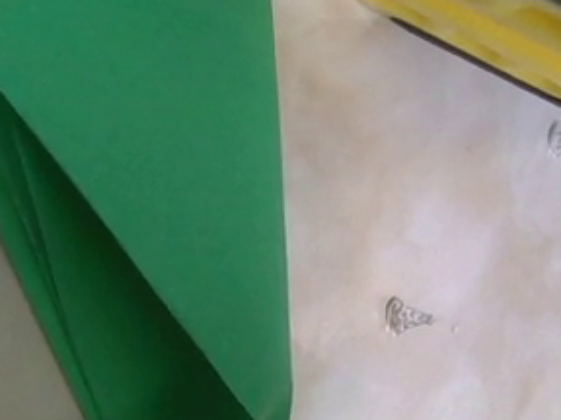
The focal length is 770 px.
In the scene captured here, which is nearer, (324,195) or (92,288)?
(92,288)

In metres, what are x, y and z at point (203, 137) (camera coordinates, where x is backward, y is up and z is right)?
(-0.088, 0.008, -0.009)

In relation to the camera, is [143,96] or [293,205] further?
[293,205]

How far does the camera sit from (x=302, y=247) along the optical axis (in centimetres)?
10.5

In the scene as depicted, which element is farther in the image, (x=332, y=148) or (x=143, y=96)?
(x=332, y=148)

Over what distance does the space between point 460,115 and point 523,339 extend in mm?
49

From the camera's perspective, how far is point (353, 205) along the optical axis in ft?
0.361

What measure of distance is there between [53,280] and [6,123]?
17mm

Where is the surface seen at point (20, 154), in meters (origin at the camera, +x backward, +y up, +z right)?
(-0.076, 0.005, -0.025)

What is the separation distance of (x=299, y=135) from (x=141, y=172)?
0.086 feet

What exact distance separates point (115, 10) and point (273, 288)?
38mm

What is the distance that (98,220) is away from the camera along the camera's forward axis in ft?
0.269

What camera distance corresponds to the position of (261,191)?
9.4cm

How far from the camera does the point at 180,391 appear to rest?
9.2cm

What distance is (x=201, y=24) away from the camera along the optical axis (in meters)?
0.086

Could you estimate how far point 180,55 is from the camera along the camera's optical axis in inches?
3.33

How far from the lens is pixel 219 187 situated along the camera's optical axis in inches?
3.53

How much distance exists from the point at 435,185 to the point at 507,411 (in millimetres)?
52

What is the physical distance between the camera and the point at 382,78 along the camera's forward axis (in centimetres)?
11.1

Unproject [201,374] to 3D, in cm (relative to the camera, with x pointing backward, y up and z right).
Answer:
(-9.3, -2.0, -1.0)

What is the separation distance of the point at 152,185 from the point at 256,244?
1.6 centimetres
